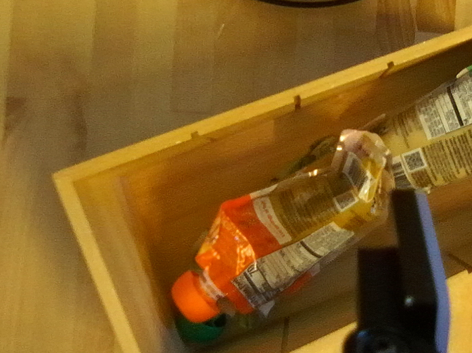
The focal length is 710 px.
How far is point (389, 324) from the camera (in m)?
0.113
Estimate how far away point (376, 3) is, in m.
0.505
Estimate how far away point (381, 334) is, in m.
0.109
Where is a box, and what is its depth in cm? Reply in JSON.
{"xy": [142, 194], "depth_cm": 48.5}
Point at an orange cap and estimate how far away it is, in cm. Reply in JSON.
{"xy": [196, 306], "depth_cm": 42.8}
